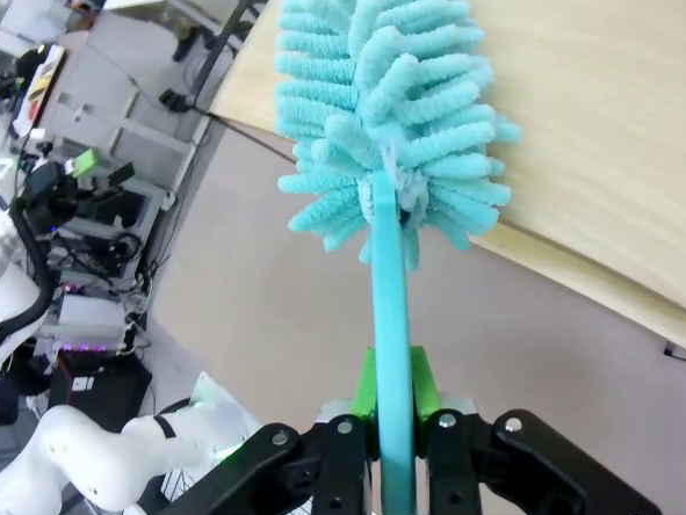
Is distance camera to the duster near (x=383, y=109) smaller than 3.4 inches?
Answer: No.
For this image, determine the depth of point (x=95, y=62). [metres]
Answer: Around 2.942 metres.
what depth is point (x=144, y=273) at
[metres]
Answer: Around 2.099 metres.
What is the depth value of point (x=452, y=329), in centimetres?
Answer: Around 49.2 centimetres.
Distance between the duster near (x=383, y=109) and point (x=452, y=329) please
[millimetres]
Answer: Around 400 millimetres.
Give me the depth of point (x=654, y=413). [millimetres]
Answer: Around 359 millimetres.
